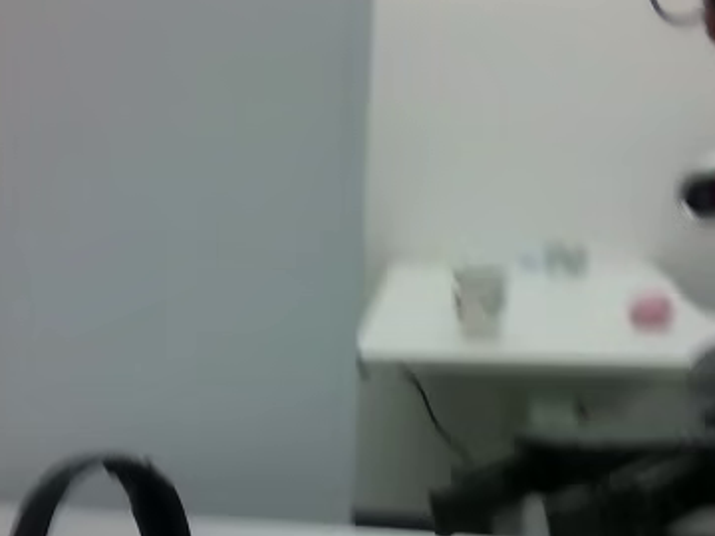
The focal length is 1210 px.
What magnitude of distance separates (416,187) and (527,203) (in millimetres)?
251

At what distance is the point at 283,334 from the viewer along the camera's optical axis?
0.83 metres

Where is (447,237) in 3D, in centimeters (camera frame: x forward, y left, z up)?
(277.7, -20.6, 7.0)

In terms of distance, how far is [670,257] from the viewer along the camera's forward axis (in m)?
2.72

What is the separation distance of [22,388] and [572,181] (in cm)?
203.4

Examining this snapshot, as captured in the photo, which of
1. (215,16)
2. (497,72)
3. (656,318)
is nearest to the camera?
(215,16)

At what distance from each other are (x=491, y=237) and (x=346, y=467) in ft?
6.38

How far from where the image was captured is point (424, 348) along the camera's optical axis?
70.56 inches

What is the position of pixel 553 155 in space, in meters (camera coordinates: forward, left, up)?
(2.713, -0.431, 0.247)

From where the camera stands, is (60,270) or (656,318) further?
(656,318)

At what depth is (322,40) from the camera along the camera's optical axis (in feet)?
2.60

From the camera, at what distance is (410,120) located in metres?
2.74

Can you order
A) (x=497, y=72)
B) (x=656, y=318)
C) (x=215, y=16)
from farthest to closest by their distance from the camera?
1. (x=497, y=72)
2. (x=656, y=318)
3. (x=215, y=16)

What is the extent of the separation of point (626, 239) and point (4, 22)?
2108mm

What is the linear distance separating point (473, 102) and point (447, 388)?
979 mm

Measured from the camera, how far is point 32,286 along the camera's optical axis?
0.82 m

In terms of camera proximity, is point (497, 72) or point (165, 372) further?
point (497, 72)

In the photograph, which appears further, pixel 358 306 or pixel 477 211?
pixel 477 211

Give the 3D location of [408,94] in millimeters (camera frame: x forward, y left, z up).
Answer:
(2734, -112, 388)

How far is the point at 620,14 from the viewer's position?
2.65m

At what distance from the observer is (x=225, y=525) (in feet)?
2.63

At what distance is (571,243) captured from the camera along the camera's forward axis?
2.74 meters

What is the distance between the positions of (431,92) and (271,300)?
1.96 meters
